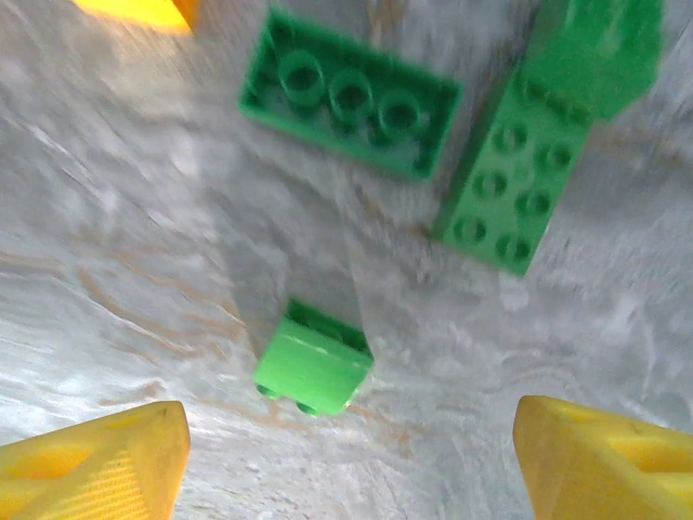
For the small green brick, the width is 3.1 cm.
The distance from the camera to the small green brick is 12.8 cm.
